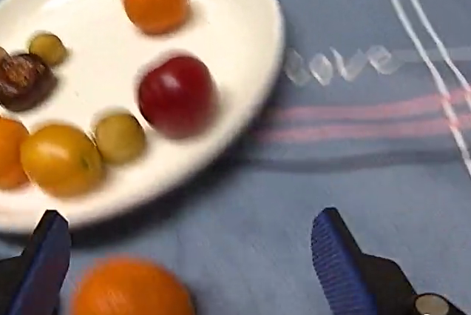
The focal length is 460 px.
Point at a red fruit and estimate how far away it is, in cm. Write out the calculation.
Position in the image: (177, 94)
Edge pixels: (145, 118), (211, 78)
Span in the image = sqrt((211 - 145)**2 + (118 - 78)**2) = 77 px
Actual span ~ 3.9 cm
Depth = focal length * actual span / span in the image = 460 * 3.9 / 77 = 23.3 cm
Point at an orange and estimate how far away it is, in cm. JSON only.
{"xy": [131, 304], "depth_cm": 14.9}
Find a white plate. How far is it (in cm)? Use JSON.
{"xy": [234, 27], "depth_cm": 29.0}
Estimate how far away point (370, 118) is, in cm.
22.4
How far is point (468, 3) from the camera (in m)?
0.263
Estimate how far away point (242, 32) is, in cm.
28.1
